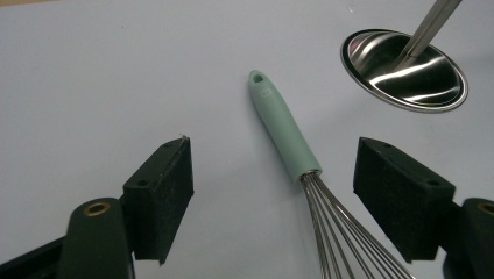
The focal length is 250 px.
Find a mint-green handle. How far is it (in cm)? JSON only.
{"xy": [298, 158], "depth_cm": 18.1}
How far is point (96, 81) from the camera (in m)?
0.242
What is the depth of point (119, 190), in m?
0.183
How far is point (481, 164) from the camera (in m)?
0.229
